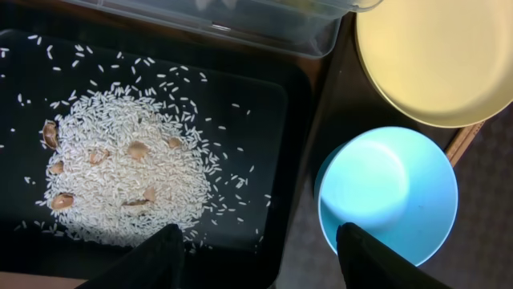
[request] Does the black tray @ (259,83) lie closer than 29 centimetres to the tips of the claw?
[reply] Yes.
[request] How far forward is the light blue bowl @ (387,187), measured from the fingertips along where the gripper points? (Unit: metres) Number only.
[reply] 0.14
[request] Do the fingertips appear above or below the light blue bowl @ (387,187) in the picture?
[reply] Below.
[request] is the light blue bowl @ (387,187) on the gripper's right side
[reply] Yes.
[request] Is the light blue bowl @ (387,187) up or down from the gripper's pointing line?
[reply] down
